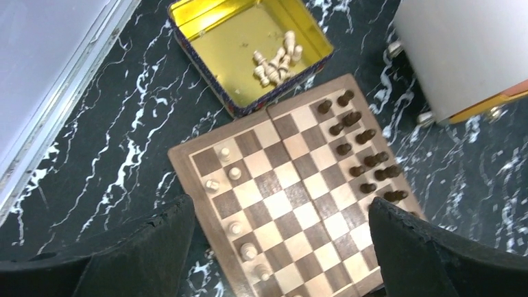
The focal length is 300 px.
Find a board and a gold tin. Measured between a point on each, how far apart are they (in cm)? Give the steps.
Board: at (295, 199), depth ≈ 40.2 cm
Gold tin: at (247, 48), depth ≈ 44.5 cm
Offset in the image plane ≈ 23.3 cm
Depth offset = 44.5 − 40.2 = 4.3 cm
Total distance = √(offset in the image plane² + depth offset²) = √(23.3² + 4.3²) = 23.7 cm
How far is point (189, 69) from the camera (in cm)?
43.0
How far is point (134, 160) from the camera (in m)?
0.398
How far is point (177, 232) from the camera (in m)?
0.124
